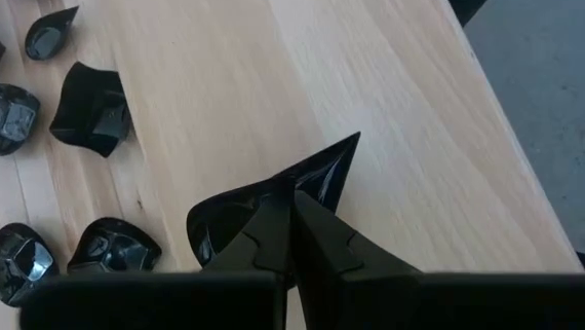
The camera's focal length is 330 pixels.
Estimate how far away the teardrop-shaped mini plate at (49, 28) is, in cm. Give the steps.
Actual span ≈ 6.3 cm
Opposite edges: (38, 60), (56, 12)
Span in pixels = √((56 - 38)² + (60 - 12)²) = 51 px
Depth = focal length × actual span / span in pixels = 330 × 6.3 / 51 = 40.8 cm
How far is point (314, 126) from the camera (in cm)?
18.4
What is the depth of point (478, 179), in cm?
16.4
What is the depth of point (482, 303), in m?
0.035
